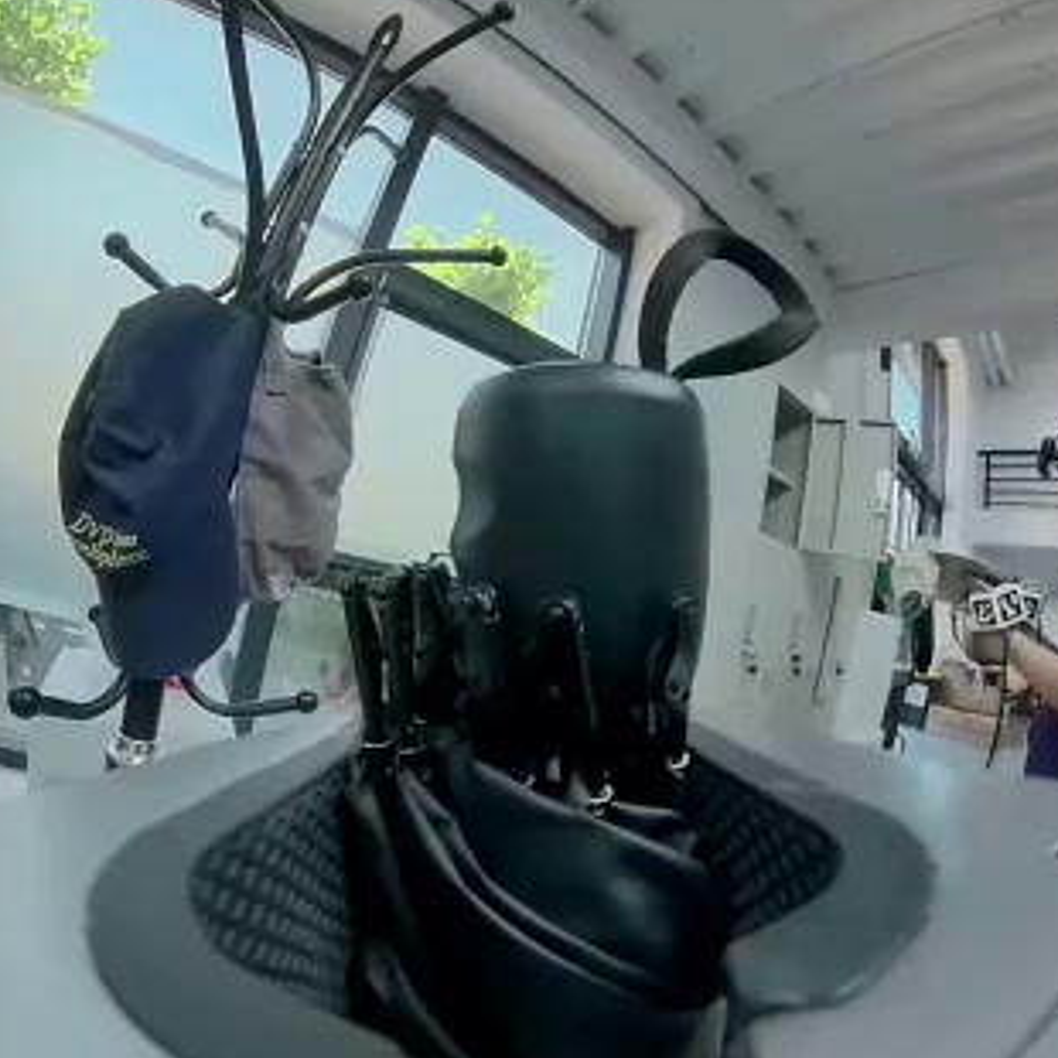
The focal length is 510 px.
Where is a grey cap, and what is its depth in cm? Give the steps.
Position in the image: (298, 435)
Edges: (267, 603), (314, 358)
Apparent span = √((314 - 267)² + (603 - 358)²) = 249 px
Physical span ≈ 20.6 cm
Depth = focal length · physical span / apparent span = 510 · 20.6 / 249 = 42.2 cm
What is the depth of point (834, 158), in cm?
158.1
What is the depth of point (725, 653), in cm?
118.3
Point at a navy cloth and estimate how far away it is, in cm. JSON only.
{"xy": [162, 397], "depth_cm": 31.8}
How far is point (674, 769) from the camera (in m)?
0.090
